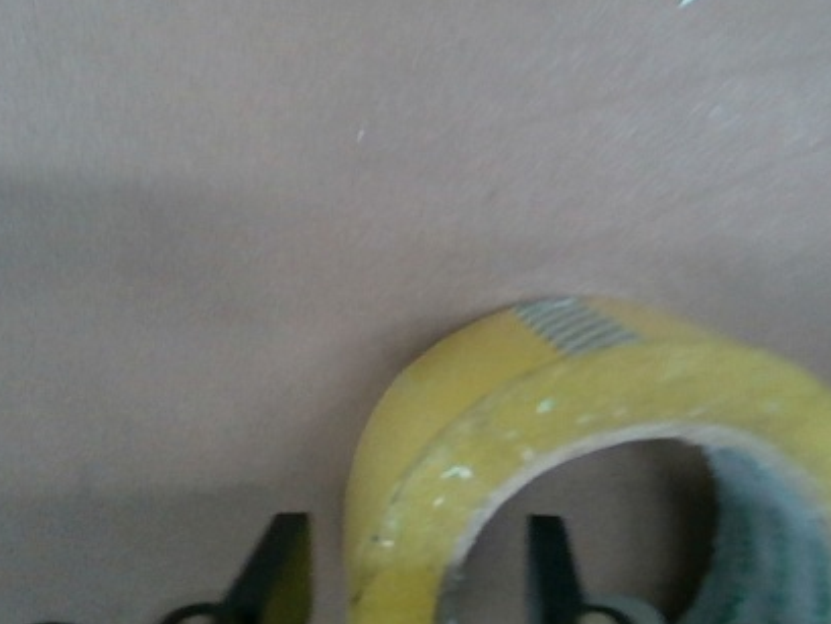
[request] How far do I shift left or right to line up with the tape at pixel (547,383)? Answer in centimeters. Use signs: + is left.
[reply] -2.4
